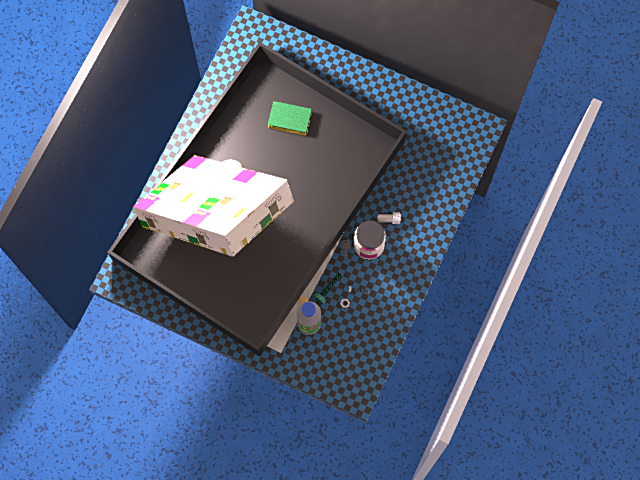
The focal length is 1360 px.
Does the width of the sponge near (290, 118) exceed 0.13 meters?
No.
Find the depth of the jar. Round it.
3.0 meters.
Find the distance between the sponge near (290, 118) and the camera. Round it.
3.1 meters.
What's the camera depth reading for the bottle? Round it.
2.9 meters.
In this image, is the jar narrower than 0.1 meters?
Yes.
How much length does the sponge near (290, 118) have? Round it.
0.1 meters.
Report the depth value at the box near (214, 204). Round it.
2.9 meters.
